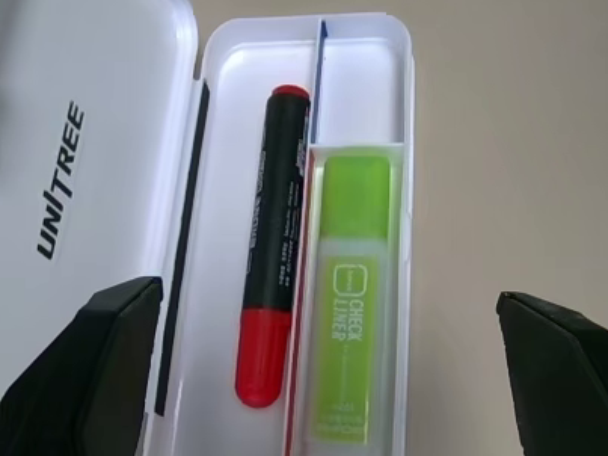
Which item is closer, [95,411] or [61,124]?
[95,411]

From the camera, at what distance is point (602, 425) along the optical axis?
8.3 centimetres

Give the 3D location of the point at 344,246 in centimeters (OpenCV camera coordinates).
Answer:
(1.4, 0.7, 21.4)

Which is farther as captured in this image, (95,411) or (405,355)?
(405,355)

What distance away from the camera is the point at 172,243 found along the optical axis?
228 mm

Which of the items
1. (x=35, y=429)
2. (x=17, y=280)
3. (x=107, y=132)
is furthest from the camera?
(x=107, y=132)

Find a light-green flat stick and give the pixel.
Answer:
(350, 295)

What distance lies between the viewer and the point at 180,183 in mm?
237

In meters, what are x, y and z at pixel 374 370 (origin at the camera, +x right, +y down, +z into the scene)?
(0.024, 0.048, 0.199)

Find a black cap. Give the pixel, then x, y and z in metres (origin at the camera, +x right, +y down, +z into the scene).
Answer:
[267, 272], at (-0.013, 0.016, 0.212)

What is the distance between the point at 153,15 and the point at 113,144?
0.06 m

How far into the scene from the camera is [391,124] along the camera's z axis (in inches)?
9.62

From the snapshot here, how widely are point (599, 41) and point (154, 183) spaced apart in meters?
0.19

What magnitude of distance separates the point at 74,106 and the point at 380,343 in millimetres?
131

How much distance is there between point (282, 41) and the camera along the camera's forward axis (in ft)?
0.86

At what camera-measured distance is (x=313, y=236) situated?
0.737ft

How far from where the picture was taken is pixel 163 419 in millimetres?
206

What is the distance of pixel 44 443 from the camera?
0.07 metres
